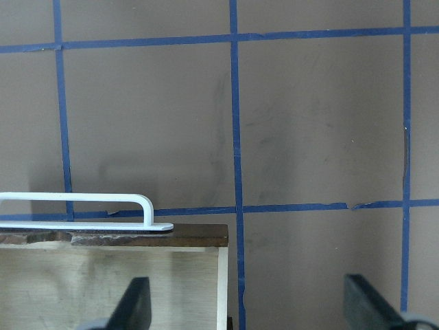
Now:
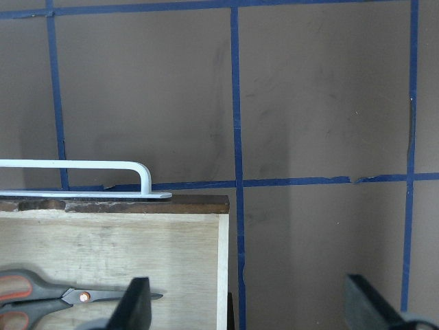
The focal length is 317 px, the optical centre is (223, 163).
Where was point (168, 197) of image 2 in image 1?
[169, 229]
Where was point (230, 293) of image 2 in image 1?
[230, 318]
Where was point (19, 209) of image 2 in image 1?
[27, 242]
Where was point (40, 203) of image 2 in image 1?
[47, 235]
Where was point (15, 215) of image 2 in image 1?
[23, 246]
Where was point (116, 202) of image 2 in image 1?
[119, 235]
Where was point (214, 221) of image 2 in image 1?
[214, 251]
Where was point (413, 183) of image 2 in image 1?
[409, 210]
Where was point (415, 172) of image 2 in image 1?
[410, 198]
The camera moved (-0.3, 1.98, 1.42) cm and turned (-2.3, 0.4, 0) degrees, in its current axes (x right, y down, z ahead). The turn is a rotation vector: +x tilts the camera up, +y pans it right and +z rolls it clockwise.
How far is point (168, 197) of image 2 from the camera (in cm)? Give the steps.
Match in image 1: (169, 229)
Lens distortion: small
Corrected for the turn = (169, 229) rotated by (2.3, -0.4, 0) degrees = (167, 216)
Disparity in y = 216 − 197 = 19 px
Pixels from centre = 216 − 163 = 53 px
Depth = (focal length × move down − pixels from centre × move ahead) ÷ disparity = (317 × 1.98 − 53 × 1.42) ÷ 19 = (627.66 − 75.26) ÷ 19 = 552.4 ÷ 19 = 29.1 cm
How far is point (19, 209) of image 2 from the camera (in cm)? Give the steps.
Match in image 1: (27, 242)
Lens distortion: small
Corrected for the turn = (27, 242) rotated by (2.3, -0.4, 0) degrees = (26, 229)
Disparity in y = 229 − 209 = 20 px
Pixels from centre = 229 − 163 = 66 px
Depth = (focal length × move down − pixels from centre × move ahead) ÷ disparity = (317 × 1.98 − 66 × 1.42) ÷ 20 = (627.66 − 93.72) ÷ 20 = 533.94 ÷ 20 = 26.7 cm
